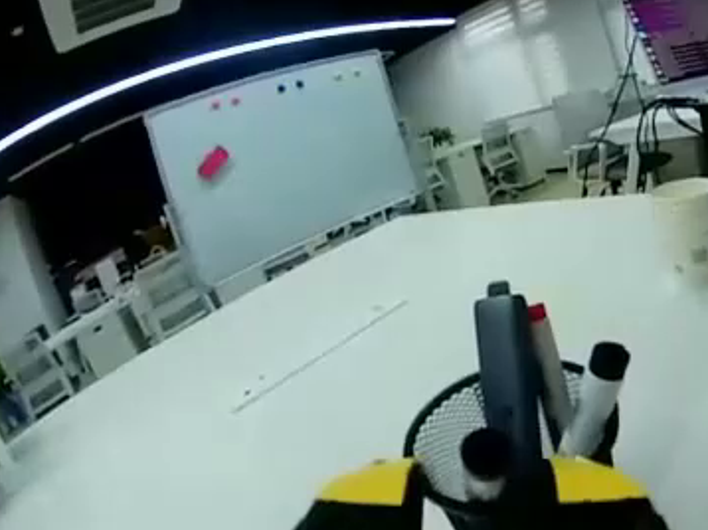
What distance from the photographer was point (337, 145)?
1.437 metres

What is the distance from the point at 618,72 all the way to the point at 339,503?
4.881m

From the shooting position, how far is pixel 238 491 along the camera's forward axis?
1.088 ft

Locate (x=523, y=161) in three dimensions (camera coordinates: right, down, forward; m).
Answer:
(1.996, -1.274, 4.612)

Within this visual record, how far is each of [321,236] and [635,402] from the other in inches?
50.31

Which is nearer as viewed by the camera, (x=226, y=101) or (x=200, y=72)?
(x=226, y=101)

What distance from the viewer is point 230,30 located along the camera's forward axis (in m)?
3.603

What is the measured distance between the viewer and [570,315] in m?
0.377

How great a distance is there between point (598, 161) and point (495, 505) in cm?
226.1

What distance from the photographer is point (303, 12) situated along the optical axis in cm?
386.0

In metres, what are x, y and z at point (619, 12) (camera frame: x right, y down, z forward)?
(2.616, -2.778, 3.169)

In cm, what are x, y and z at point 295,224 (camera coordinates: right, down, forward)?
(-20.0, -13.3, 139.2)

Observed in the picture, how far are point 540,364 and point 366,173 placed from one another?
4.549ft

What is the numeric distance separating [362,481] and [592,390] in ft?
0.268

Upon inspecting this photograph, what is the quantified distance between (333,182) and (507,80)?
441.7 centimetres

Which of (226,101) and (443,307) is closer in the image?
(443,307)

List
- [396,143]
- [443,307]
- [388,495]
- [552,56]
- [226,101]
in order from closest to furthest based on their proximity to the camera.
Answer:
[388,495] → [443,307] → [226,101] → [396,143] → [552,56]

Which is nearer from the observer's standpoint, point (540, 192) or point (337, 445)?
point (337, 445)

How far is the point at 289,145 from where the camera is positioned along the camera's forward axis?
136.5cm

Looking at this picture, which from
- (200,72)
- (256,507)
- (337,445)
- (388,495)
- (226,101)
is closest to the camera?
(388,495)

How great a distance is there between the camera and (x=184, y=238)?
48.70 inches

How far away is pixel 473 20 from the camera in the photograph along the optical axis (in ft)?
15.923

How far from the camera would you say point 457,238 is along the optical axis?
812mm
